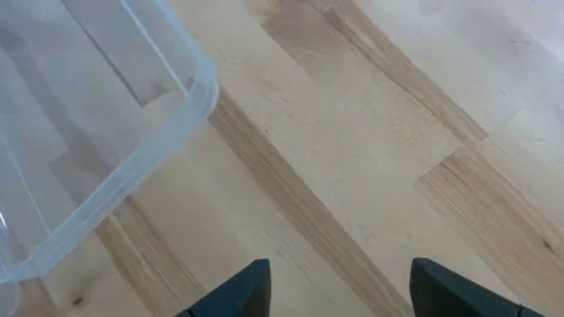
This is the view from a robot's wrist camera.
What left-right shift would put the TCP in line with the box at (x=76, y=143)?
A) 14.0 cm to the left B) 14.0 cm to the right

A

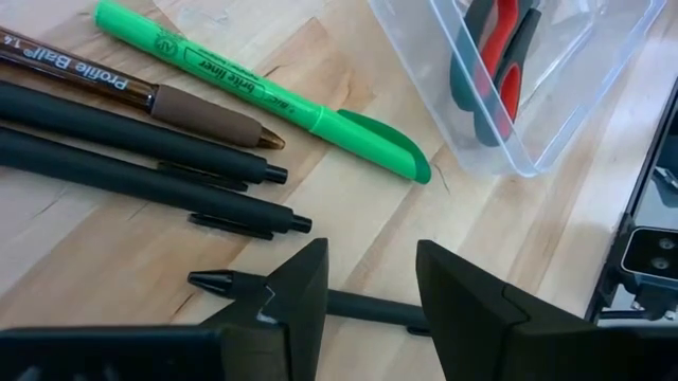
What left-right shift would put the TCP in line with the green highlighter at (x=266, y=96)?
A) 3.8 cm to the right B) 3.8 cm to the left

B

